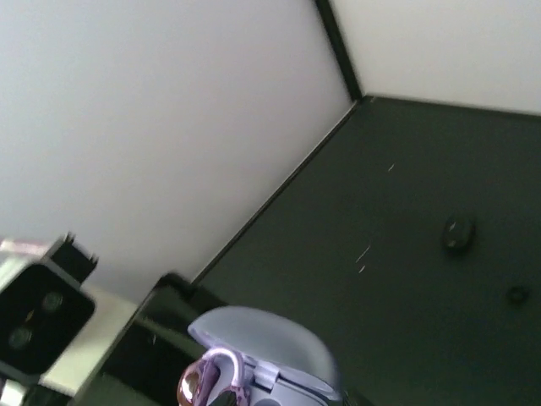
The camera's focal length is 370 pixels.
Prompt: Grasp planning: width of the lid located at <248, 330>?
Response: 16 mm

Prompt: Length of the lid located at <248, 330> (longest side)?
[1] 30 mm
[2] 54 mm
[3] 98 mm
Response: [2] 54 mm

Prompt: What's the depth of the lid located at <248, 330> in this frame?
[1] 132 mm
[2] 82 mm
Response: [1] 132 mm

